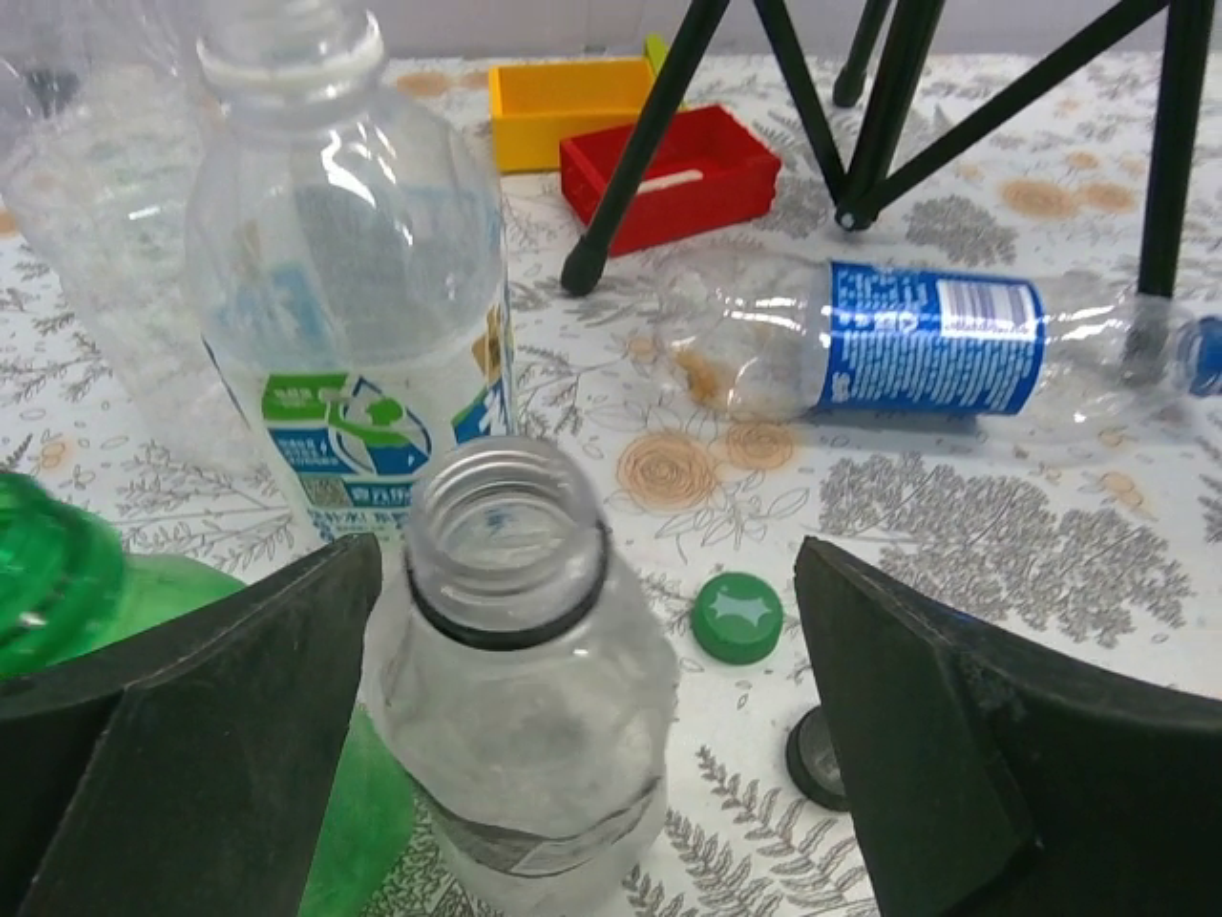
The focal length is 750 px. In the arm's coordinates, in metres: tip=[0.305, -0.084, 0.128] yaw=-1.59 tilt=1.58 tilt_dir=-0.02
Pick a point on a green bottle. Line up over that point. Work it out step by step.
Green bottle: pixel (73, 593)
Going straight down, the gripper lands at: (585, 748)
Offset right in the image ≈ -0.069 m
Offset up in the image ≈ -0.031 m (measured parallel to the ground, though from here the point appears above the landing spot)
Image right, in the arm's axes = (cos(yaw), sin(yaw)) = (cos(-1.59), sin(-1.59)) = (-0.019, -1.000)
Image up, in the arm's axes = (-sin(yaw), cos(yaw)) = (1.000, -0.019)
Move = offset right × image right + offset up × image up = -0.069 × (-0.019, -1.000) + (-0.031) × (1.000, -0.019) = (-0.030, 0.070) m
Goal = tip + move = (0.305, -0.084) + (-0.030, 0.070) = (0.275, -0.014) m
Length of the move = √((-0.030)² + 0.070²) = 0.076 m
Lined up to begin with (within 0.02 m)? 0.076 ≥ 0.02, so no
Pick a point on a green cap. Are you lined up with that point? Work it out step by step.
Green cap: pixel (736, 616)
Going straight down, the gripper lands at: (585, 748)
Offset right in the image ≈ 0.048 m
Offset up in the image ≈ 0.038 m
Image right, in the arm's axes = (cos(yaw), sin(yaw)) = (cos(-1.59), sin(-1.59)) = (-0.019, -1.000)
Image up, in the arm's axes = (-sin(yaw), cos(yaw)) = (1.000, -0.019)
Move = offset right × image right + offset up × image up = 0.048 × (-0.019, -1.000) + 0.038 × (1.000, -0.019) = (0.037, -0.049) m
Goal = tip + move = (0.305, -0.084) + (0.037, -0.049) = (0.342, -0.133) m
Length of the move = √(0.037² + (-0.049)²) = 0.061 m
Lined up (within 0.02 m)? 0.061 ≥ 0.02, so no
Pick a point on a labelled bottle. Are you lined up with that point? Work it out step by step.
Labelled bottle: pixel (770, 335)
Going straight down, the gripper lands at: (585, 748)
Offset right in the image ≈ 0.067 m
Offset up in the image ≈ 0.140 m
Image right, in the arm's axes = (cos(yaw), sin(yaw)) = (cos(-1.59), sin(-1.59)) = (-0.019, -1.000)
Image up, in the arm's axes = (-sin(yaw), cos(yaw)) = (1.000, -0.019)
Move = offset right × image right + offset up × image up = 0.067 × (-0.019, -1.000) + 0.140 × (1.000, -0.019) = (0.139, -0.070) m
Goal = tip + move = (0.305, -0.084) + (0.139, -0.070) = (0.444, -0.154) m
Length of the move = √(0.139² + (-0.070)²) = 0.156 m
Lined up (within 0.02 m)? 0.156 ≥ 0.02, so no
